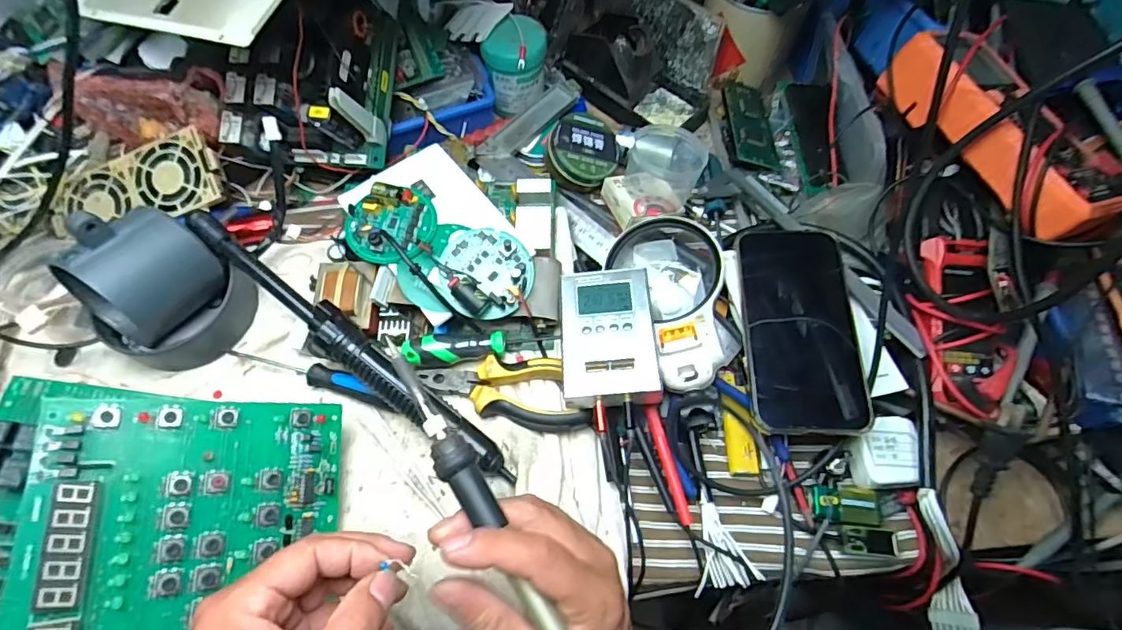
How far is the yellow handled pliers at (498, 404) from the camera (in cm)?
41.2
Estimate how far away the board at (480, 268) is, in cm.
42.2
